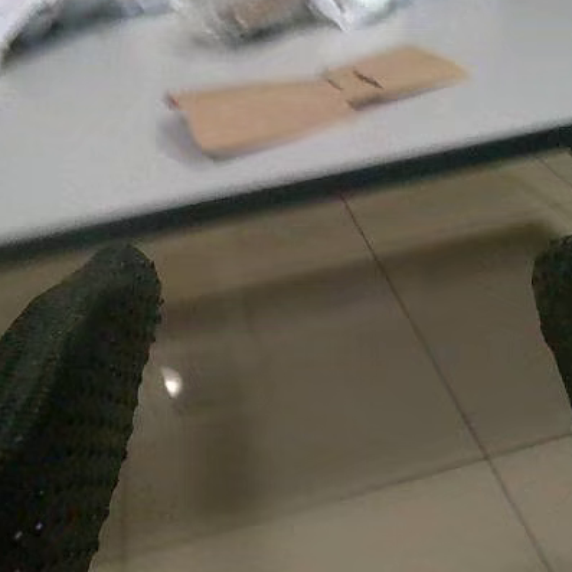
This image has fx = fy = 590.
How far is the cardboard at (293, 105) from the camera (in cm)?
34.4
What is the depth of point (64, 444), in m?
0.066
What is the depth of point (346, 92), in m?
0.331
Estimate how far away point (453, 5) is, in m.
0.452
